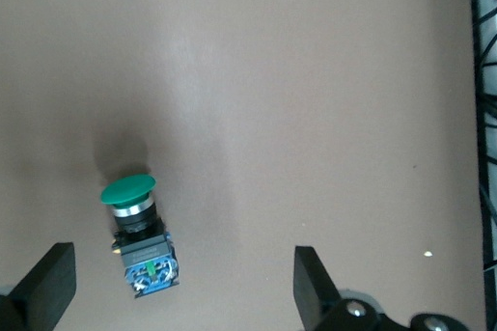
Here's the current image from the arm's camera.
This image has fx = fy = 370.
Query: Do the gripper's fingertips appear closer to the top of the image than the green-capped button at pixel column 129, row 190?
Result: No.
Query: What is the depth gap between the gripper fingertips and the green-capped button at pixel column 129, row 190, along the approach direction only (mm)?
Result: 88 mm in the pointing direction.
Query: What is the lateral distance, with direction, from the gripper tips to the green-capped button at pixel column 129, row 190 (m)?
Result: 0.044 m to the left.
